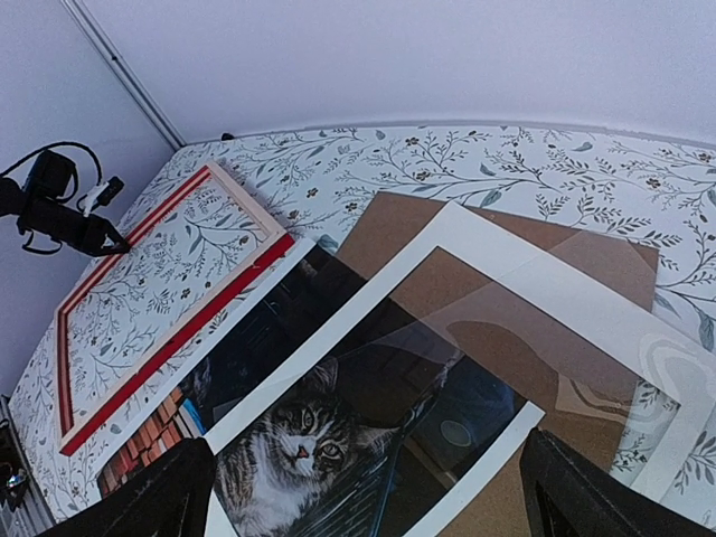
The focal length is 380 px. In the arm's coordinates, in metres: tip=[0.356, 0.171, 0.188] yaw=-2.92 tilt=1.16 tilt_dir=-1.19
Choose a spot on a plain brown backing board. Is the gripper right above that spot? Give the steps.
Plain brown backing board: pixel (394, 217)
Going straight down, the gripper lands at: (455, 497)
Gap right in the image ~ -0.024 m
Gap up in the image ~ 0.274 m
Image right, in the arm's axes = (cos(yaw), sin(yaw)) = (cos(-2.92), sin(-2.92)) = (-0.976, -0.220)
Image up, in the arm's axes = (-sin(yaw), cos(yaw)) = (0.220, -0.976)
Move = gap right * image right + gap up * image up = -0.024 * (-0.976, -0.220) + 0.274 * (0.220, -0.976) = (0.084, -0.262) m
Goal = tip + move = (0.356, 0.171) + (0.084, -0.262) = (0.440, -0.091) m
Distance to move = sqrt(0.084**2 + (-0.262)**2) = 0.275 m
Lined up (within 0.02 m)? 0.275 >= 0.02, so no
